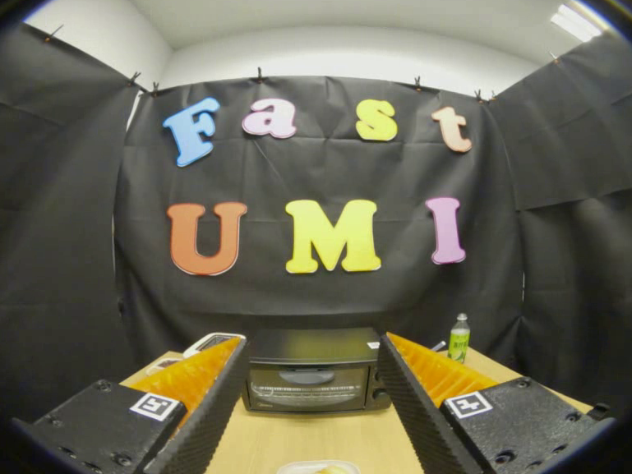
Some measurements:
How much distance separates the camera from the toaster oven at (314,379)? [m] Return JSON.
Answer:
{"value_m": 0.430}
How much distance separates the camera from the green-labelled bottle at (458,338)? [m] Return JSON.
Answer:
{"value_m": 0.620}
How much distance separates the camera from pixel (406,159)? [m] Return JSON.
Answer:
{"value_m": 1.036}
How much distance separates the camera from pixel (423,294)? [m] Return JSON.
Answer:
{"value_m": 0.920}
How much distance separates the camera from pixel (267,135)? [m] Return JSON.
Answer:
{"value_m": 1.000}
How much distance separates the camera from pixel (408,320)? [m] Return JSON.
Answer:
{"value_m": 0.905}
